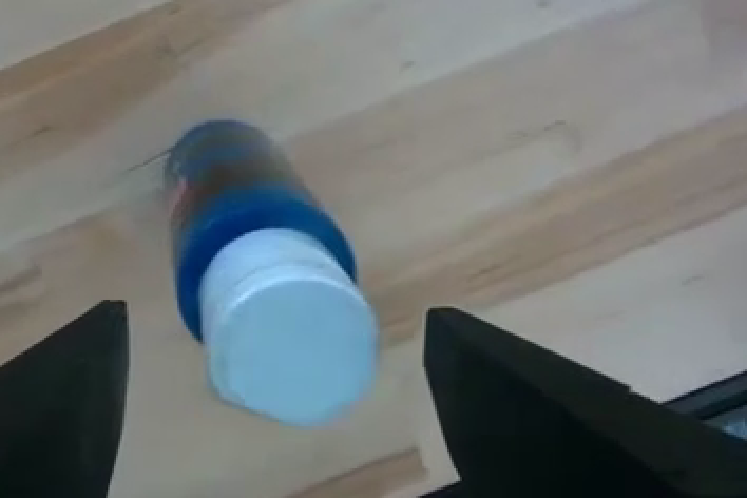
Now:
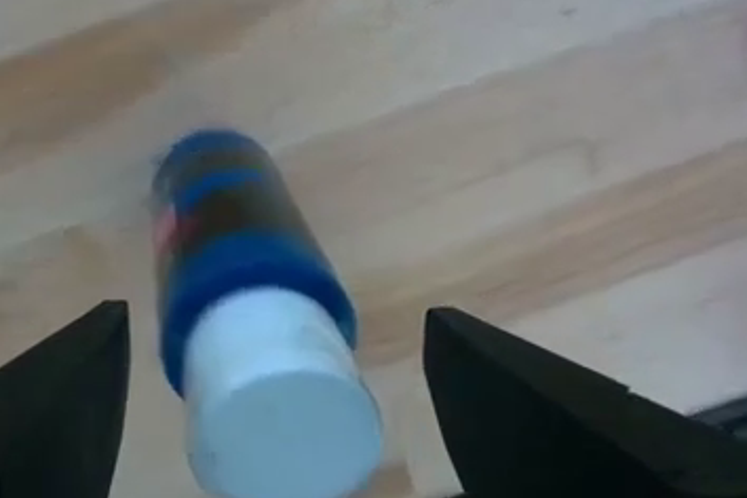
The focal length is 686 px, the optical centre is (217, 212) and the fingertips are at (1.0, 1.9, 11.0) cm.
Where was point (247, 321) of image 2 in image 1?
[254, 250]
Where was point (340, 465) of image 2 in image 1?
[341, 375]
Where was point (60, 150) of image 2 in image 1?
[77, 144]
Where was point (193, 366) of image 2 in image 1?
[207, 302]
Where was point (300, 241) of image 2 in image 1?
[303, 197]
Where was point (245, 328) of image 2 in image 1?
[253, 254]
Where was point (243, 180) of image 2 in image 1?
[247, 151]
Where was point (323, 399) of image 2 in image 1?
[327, 309]
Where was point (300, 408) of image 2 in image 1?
[305, 316]
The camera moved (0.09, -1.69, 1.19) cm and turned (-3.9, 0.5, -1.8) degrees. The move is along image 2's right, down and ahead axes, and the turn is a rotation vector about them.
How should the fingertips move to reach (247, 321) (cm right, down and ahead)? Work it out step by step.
Match in image 1: (254, 250)
Lens distortion: small
Without the rotation = (254, 250) rotated by (3.9, -0.5, 1.8) degrees = (247, 204)
Parallax in y = 204 - 321 = -117 px
Pixels from centre = 204 - 212 = -8 px
Depth = (focal length * move down - pixels from centre * move ahead) / parallax = (686 * (-1.69) - (-8) * 1.19) / (-117) = (-1159.34 - (-9.52)) / (-117) = -1149.82 / (-117) = 9.8 cm
Right of the camera = (x - centre x) * depth / focal length = (247 - 217) * 9.8 / 686 = 0.4 cm
Down from the camera = (y - centre y) * depth / focal length = (321 - 212) * 9.8 / 686 = 1.6 cm
From the fingertips = (right, down, depth) - fingertips = (0.4, 1.6, 9.8) - (1.0, 1.9, 11.0) = (-0.6, -0.3, -1.2) cm
Between the fingers? yes
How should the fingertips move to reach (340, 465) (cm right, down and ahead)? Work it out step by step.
Match in image 1: (341, 375)
Lens distortion: small
Without the rotation = (341, 375) rotated by (3.9, -0.5, 1.8) degrees = (329, 330)
Parallax in y = 330 - 465 = -135 px
Pixels from centre = 330 - 212 = 118 px
Depth = (focal length * move down - pixels from centre * move ahead) / parallax = (686 * (-1.69) - 118 * 1.19) / (-135) = (-1159.34 - 140.42) / (-135) = -1299.76 / (-135) = 9.6 cm
Right of the camera = (x - centre x) * depth / focal length = (340 - 217) * 9.6 / 686 = 1.7 cm
Down from the camera = (y - centre y) * depth / focal length = (465 - 212) * 9.6 / 686 = 3.5 cm
From the fingertips = (right, down, depth) - fingertips = (1.7, 3.5, 9.6) - (1.0, 1.9, 11.0) = (0.7, 1.6, -1.4) cm
Between the fingers? maybe
